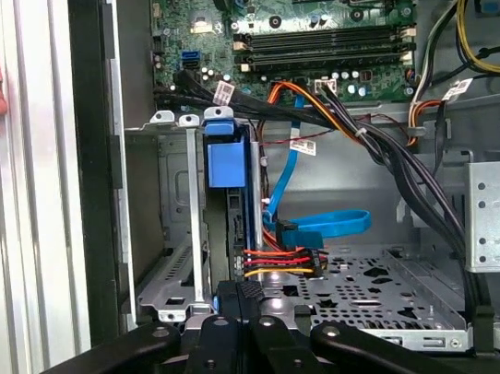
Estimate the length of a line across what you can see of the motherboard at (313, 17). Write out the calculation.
True span ≈ 24.7 cm
Opposite edges: (151, 17), (414, 17)
Span in the image = 414 - 151 = 263 px
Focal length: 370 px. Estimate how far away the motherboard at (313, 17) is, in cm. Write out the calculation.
Depth = focal length * true span / span in the image = 370 * 24.7 / 263 = 34.7 cm
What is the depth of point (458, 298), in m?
0.255
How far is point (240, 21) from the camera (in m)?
0.352
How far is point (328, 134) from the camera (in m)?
0.364
